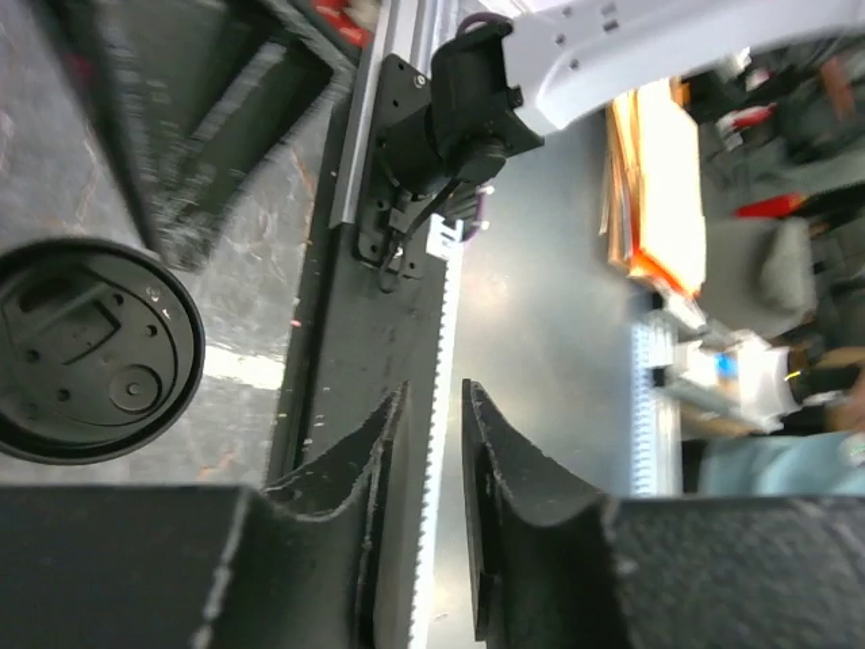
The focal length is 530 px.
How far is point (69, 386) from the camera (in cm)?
19.1
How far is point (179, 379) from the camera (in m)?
0.218
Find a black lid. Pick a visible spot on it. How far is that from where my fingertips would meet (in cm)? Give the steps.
Where the fingertips would meet: at (434, 392), depth ≈ 14.9 cm
Black lid: at (100, 327), depth ≈ 20.1 cm
Forward = object depth - fingertip depth = 20.1 - 14.9 = 5.2 cm
Right of the fingertips ≈ -12.8 cm
Down from the fingertips ≈ -1.8 cm
Distance = √(forward² + right² + down²) = √(5.2² + (-12.8)² + (-1.8)²) = 13.9 cm
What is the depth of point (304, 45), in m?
0.145
